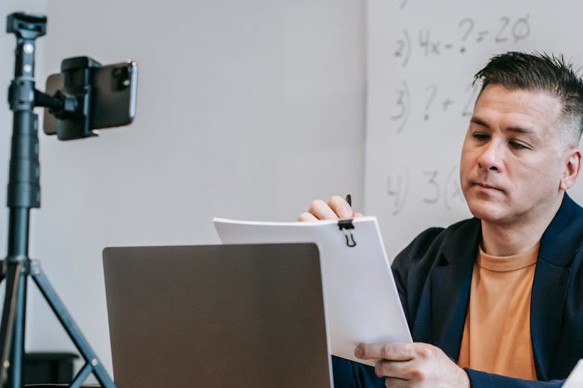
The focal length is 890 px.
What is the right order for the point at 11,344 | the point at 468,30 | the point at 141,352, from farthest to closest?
the point at 468,30 → the point at 141,352 → the point at 11,344

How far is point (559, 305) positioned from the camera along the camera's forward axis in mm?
1487

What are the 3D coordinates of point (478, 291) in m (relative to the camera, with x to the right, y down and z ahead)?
(0.36, 0.19, 1.69)

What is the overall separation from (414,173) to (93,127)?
1526 millimetres

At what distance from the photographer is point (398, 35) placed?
8.01 feet

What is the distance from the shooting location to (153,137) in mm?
3034

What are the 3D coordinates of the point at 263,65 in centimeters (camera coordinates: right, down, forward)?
(-9, -40, 276)

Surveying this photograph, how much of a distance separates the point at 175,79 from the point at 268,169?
52 cm

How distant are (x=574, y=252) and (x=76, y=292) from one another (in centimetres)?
212

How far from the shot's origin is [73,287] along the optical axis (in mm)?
3224

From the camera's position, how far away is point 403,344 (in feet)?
3.54

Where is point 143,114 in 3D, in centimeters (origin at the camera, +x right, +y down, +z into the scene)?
(-50, -27, 307)

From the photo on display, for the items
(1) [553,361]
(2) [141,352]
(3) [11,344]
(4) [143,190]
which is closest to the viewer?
(3) [11,344]

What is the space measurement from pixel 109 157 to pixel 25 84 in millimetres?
2301

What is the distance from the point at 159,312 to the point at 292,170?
1.66 meters

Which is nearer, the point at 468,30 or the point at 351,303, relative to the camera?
the point at 351,303

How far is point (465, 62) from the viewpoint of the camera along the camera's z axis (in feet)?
7.59

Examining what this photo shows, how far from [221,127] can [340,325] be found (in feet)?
5.92

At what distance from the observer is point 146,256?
1007mm

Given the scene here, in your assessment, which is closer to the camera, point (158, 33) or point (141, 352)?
point (141, 352)

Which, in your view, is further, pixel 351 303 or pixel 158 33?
pixel 158 33

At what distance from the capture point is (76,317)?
318 cm

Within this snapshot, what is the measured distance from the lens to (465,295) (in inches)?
64.1
